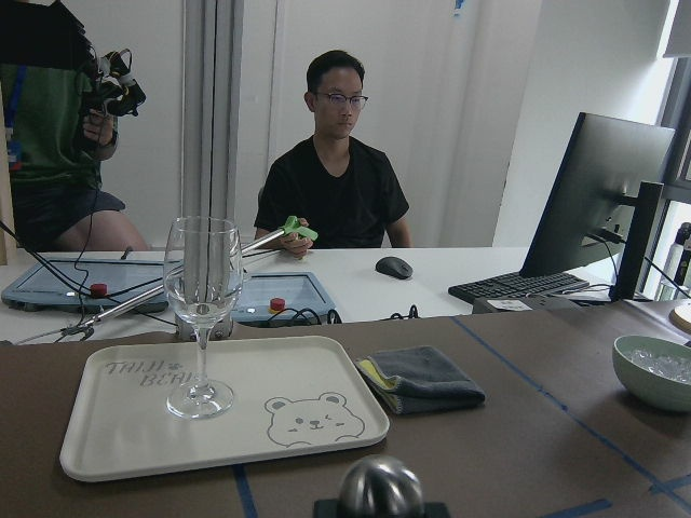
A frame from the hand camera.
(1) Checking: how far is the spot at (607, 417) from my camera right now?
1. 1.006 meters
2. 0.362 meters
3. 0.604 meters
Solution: 3
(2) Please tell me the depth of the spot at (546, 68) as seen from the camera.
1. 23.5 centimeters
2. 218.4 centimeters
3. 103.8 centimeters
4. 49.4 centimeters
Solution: 2
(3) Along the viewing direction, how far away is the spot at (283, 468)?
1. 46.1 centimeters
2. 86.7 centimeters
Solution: 1
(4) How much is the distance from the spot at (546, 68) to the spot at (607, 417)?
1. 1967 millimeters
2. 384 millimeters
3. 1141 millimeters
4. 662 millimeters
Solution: 1
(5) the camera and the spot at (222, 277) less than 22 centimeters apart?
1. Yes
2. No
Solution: 2
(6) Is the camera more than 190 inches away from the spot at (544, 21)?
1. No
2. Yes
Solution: 1
